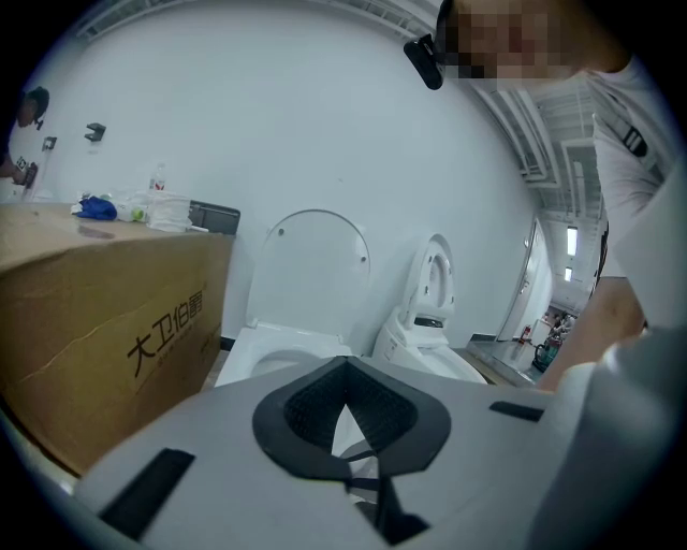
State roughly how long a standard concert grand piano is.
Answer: A standard concert grand piano is roughly 2.7 metres, or about 9 feet, long.
Depth of pixel 294,329 from the viewer in millimetres? Use a full sentence.
Answer: In this image, the depth of pixel 294,329 is roughly 517 mm.
quick check: the toilet @ 263,348 or pixel 288,176 closer to cam? Use a full sentence.
Answer: Of pixel 288,176 and the toilet @ 263,348, the one nearer the lens is the toilet @ 263,348.
What's the camera depth reading for pixel 317,331 in millimetres? Use a full sentence.
Answer: Pixel 317,331 is at a depth of 544 mm.
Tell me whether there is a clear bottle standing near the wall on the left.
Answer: Yes, a clear bottle stands near the wall on the left.
Estimate the camera's range to pixel 456,179. Use millimetres. Use a full sentence.
Answer: Pixel 456,179 appears at a camera distance of 958 mm.
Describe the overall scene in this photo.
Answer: A fisheye view shows two white toilets with their lids up against a plain pale wall, with a large cardboard box on the left holding a few small items. A person with a blurred face leans in at the upper right, and another person is visible at the far left. A grey and black gripper fills the bottom of the view.
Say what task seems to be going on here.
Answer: Someone seems to be using a hand-held gripper to practise a task at a toilet, perhaps handling its lid or cleaning it.
